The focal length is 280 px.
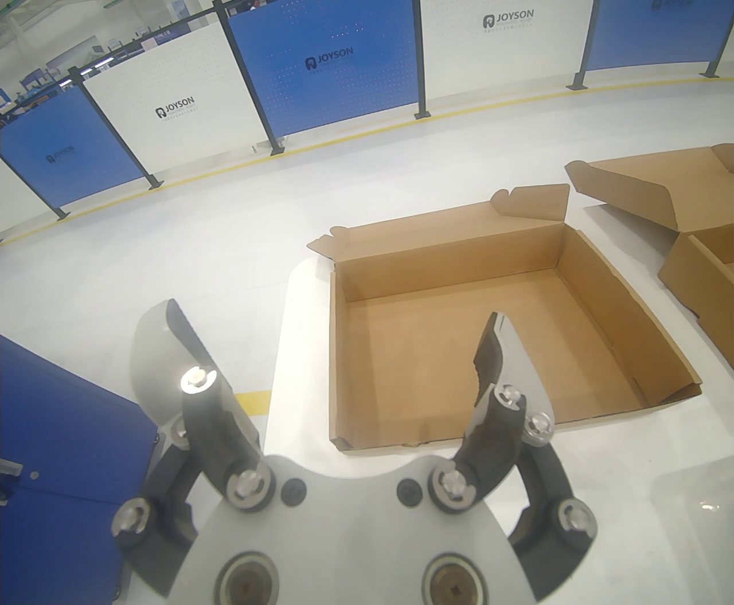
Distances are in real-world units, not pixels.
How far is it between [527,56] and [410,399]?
10.990 feet

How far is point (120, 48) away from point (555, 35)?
3.736m

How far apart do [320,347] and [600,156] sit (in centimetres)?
231.9

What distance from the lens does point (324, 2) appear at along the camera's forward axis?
1922mm

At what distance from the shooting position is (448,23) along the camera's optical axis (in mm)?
2062

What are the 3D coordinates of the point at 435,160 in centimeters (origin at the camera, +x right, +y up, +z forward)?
(60.2, 107.3, 203.9)

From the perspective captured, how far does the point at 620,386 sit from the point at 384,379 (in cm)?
24.7

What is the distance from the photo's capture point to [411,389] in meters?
0.313

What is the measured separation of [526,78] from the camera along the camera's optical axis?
7.870 ft

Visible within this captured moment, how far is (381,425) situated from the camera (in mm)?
295

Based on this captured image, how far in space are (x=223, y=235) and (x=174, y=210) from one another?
0.913 metres

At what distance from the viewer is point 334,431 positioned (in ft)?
0.778

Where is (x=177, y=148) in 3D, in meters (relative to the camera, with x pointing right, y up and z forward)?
(-1.851, 1.606, 2.745)

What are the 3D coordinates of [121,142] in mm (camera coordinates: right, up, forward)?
(-2398, 1634, 2631)

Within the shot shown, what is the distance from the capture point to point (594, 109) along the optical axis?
2116 millimetres

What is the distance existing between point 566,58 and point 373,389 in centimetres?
354.4

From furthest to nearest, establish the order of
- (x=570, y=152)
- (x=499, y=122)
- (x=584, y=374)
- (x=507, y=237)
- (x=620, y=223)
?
(x=499, y=122)
(x=570, y=152)
(x=620, y=223)
(x=507, y=237)
(x=584, y=374)

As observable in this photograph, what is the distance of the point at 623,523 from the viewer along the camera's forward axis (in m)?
0.203

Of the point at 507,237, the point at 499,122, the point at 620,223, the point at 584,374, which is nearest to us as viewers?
the point at 584,374

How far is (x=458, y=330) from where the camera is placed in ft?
1.142

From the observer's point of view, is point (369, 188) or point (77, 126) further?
point (77, 126)

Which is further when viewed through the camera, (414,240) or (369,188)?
(369,188)

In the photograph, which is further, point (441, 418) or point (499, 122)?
point (499, 122)
